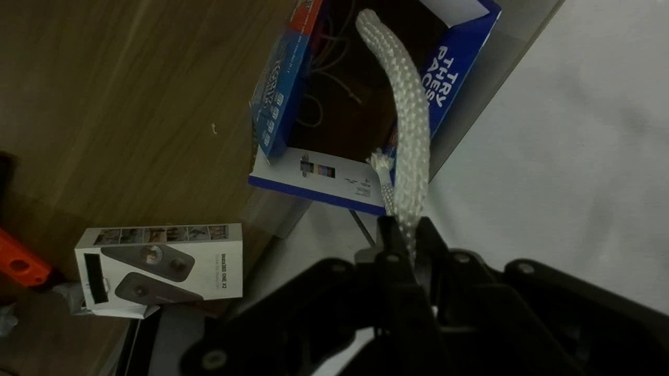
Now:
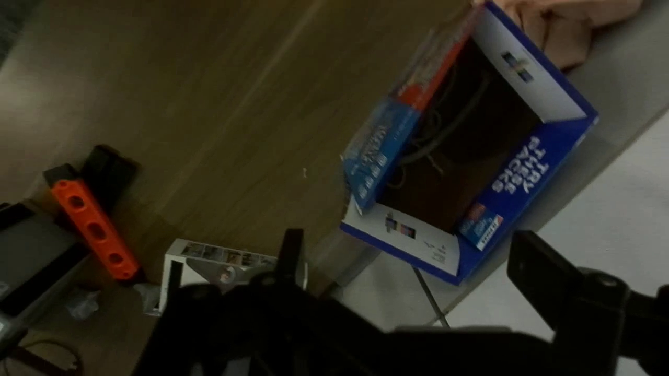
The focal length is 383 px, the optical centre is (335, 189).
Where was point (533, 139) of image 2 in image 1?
[441, 48]
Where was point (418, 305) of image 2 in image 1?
[355, 243]
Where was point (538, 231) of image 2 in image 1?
[458, 144]
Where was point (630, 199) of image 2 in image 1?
[539, 94]
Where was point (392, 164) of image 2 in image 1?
[291, 101]
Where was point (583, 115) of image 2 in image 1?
[486, 11]
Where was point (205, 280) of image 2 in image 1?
[129, 265]
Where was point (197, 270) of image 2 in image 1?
[117, 257]
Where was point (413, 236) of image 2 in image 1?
[332, 175]
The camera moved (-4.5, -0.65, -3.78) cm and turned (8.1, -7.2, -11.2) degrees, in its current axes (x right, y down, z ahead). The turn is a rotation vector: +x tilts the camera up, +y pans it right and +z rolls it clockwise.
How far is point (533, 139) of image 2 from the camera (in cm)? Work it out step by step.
In image 1: (441, 48)
Lens distortion: small
Without the rotation = (441, 48) rotated by (-8.1, 7.2, 11.2) degrees = (510, 129)
Parallax in x = 510 - 533 = -23 px
Pixels from centre = 510 - 335 = 175 px
Depth = (focal length * move right - pixels from centre * move ahead) / parallax = (383 * (-4.5) - 175 * (-3.78)) / (-23) = (-1723.5 - (-661.5)) / (-23) = -1062 / (-23) = 46.2 cm
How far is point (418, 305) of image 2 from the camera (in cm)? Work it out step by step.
In image 1: (355, 243)
Lens distortion: small
Without the rotation = (355, 243) rotated by (-8.1, 7.2, 11.2) degrees = (388, 308)
Parallax in x = 388 - 418 = -30 px
Pixels from centre = 388 - 335 = 53 px
Depth = (focal length * move right - pixels from centre * move ahead) / parallax = (383 * (-4.5) - 53 * (-3.78)) / (-30) = (-1723.5 - (-200.34)) / (-30) = -1523.16 / (-30) = 50.8 cm
